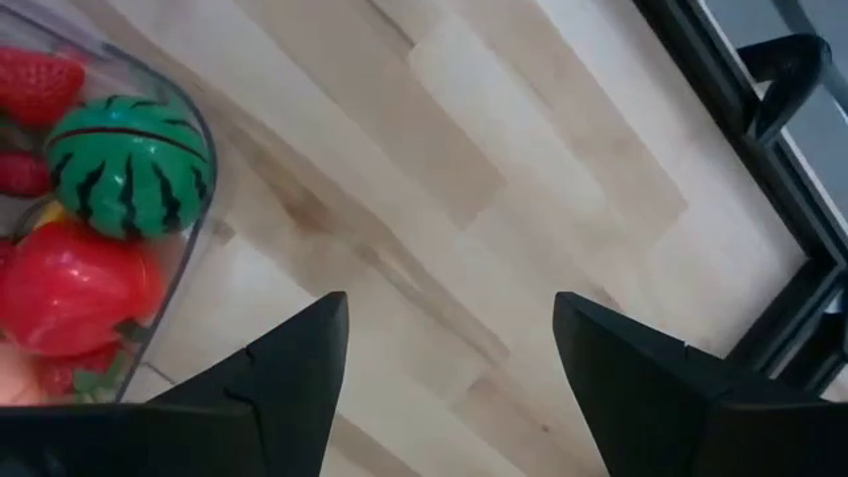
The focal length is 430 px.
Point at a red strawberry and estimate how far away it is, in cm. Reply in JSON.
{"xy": [43, 78], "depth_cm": 18.5}
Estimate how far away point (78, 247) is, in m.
0.180
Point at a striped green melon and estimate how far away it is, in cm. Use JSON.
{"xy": [127, 151], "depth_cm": 16.8}
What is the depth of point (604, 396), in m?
0.085
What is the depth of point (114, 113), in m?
0.172
